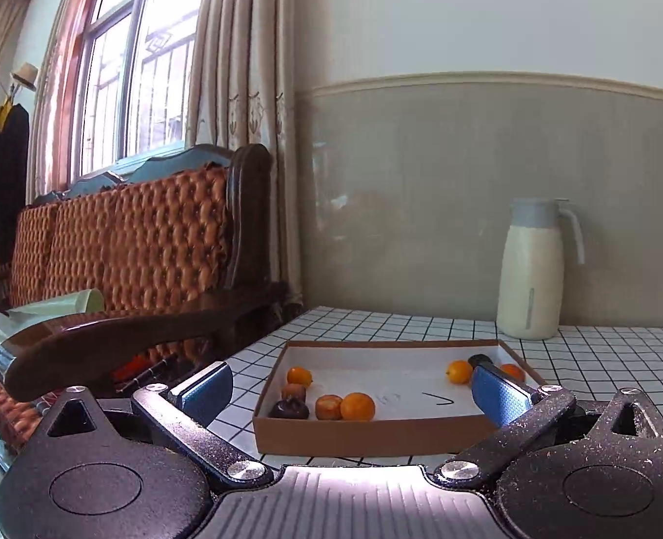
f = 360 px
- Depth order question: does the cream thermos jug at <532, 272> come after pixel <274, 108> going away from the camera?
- no
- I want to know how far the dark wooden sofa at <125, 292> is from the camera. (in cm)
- about 89.5 cm
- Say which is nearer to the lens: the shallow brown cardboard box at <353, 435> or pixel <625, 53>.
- the shallow brown cardboard box at <353, 435>
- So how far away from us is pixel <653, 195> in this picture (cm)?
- about 57.7 cm
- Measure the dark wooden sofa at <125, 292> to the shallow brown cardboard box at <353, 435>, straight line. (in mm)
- about 827 mm
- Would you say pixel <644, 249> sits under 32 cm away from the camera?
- no
